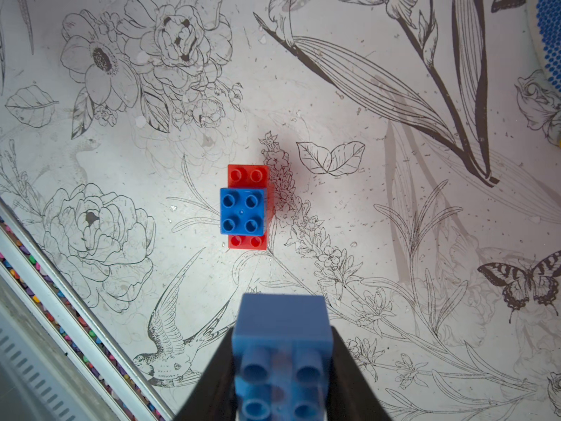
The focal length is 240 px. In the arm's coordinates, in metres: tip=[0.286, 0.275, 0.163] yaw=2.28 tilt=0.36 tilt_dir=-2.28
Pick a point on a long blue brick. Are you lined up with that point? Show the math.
Long blue brick: pixel (284, 320)
Going straight down, the gripper lands at: (282, 341)
Offset right in the image ≈ 0.002 m
Offset up in the image ≈ 0.017 m
Image right, in the arm's axes = (cos(yaw), sin(yaw)) = (cos(2.28), sin(2.28)) = (-0.651, 0.759)
Image up, in the arm's axes = (-sin(yaw), cos(yaw)) = (-0.759, -0.651)
Move = offset right × image right + offset up × image up = 0.002 × (-0.651, 0.759) + 0.017 × (-0.759, -0.651) = (-0.014, -0.010) m
Goal = tip + move = (0.286, 0.275) + (-0.014, -0.010) = (0.272, 0.265) m
Length of the move = √((-0.014)² + (-0.010)²) = 0.017 m
Lined up (within 0.02 m)? 0.017 < 0.02, so yes
